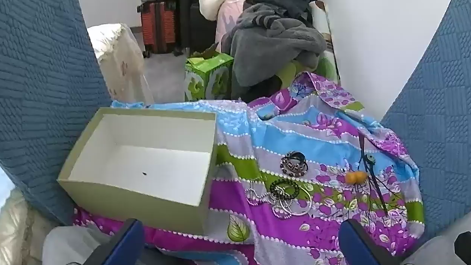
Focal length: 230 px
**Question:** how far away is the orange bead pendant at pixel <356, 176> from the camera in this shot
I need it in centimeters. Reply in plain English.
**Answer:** The camera is separated from the orange bead pendant at pixel <356, 176> by 44.3 cm.

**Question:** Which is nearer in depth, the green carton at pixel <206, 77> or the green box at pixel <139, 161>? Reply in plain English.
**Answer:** The nearer to the camera, of the green carton at pixel <206, 77> and the green box at pixel <139, 161>, is the green box.

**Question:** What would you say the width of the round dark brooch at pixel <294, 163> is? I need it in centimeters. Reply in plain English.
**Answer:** The width across the round dark brooch at pixel <294, 163> works out to 5.5 cm.

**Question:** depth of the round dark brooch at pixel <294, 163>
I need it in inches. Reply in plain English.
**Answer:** The range from the camera to the round dark brooch at pixel <294, 163> is 18.3 in.

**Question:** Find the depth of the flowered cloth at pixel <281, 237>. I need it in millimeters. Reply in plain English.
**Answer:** The camera sees the flowered cloth at pixel <281, 237> at a depth of 364 mm.

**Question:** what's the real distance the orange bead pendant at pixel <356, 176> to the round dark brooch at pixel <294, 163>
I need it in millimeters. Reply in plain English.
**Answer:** The segment joining the orange bead pendant at pixel <356, 176> and the round dark brooch at pixel <294, 163> has a length of 140 mm.

